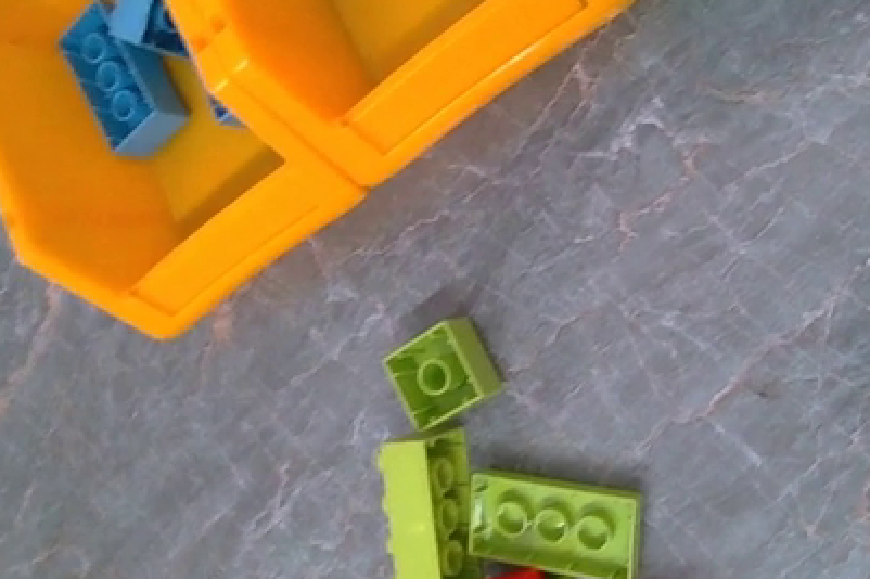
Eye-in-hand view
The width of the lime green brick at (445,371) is 1.5 inches.
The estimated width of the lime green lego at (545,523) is 1.3 inches.
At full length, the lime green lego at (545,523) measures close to 2.5 inches.
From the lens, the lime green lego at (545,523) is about 12.4 inches away.
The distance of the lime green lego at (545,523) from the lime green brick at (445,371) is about 2.7 inches.
